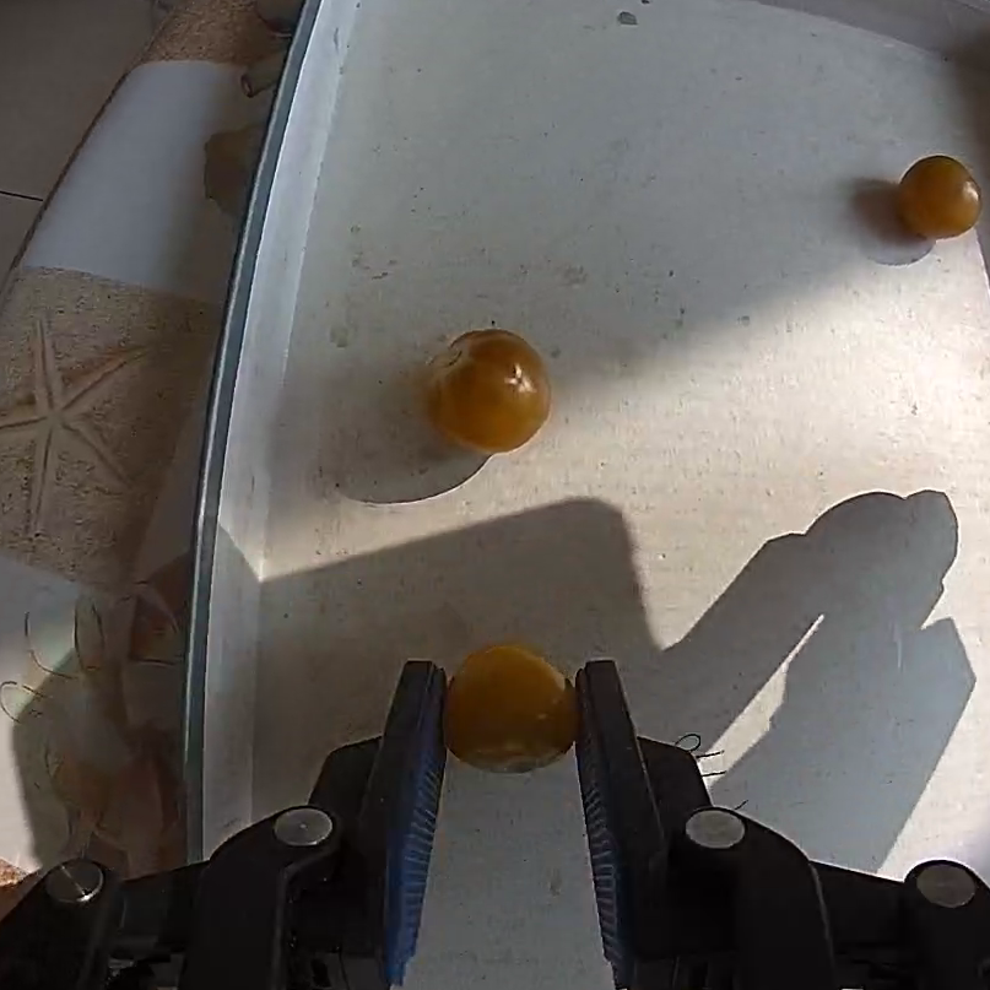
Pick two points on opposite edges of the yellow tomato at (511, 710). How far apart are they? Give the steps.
Real size: about 2.1 cm
Endpoints: (511, 643), (511, 772)
Size in the image = 772 - 643 = 129 px
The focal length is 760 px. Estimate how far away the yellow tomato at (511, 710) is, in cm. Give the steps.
Depth = focal length * real size / size in the image = 760 * 2.1 / 129 = 12.4 cm
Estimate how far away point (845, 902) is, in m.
0.07
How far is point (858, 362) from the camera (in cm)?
15.5
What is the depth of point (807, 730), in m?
0.14
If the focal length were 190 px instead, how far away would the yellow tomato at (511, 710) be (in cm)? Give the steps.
Depth = focal length * real size / size in the image = 190 * 2.1 / 129 = 3.1 cm
